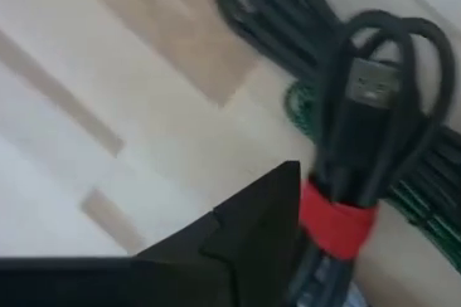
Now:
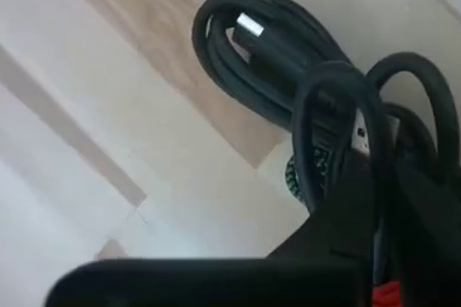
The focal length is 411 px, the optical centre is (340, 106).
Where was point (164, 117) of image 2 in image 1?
[139, 71]
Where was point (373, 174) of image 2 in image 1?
on the gripper
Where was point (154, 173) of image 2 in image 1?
[131, 121]
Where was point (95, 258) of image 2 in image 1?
[78, 208]
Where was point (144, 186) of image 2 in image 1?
[122, 134]
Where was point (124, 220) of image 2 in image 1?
[105, 169]
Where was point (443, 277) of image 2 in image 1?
on the gripper
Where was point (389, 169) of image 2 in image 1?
on the gripper
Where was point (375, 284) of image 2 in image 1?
on the gripper
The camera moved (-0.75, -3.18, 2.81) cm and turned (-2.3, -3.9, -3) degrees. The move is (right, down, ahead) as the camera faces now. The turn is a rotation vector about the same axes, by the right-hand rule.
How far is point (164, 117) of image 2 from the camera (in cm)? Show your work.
Same point in image 1: (139, 71)
Lens distortion: small
With the camera's turn undone = (139, 71) rotated by (2.3, 3.9, 3) degrees = (174, 46)
Shift in y = 46 − 117 = -71 px
Pixels from centre = 46 − 106 = -60 px
Depth = (focal length × move down − pixels from centre × move ahead) ÷ shift = (411 × (-3.18) − (-60) × 2.81) ÷ (-71) = (-1306.98 − (-168.6)) ÷ (-71) = -1138.38 ÷ (-71) = 16.0 cm
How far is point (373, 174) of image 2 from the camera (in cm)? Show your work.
Same point in image 1: it moves with the camera, so can't triangulate
Depth by eye ≈ 9.7 cm
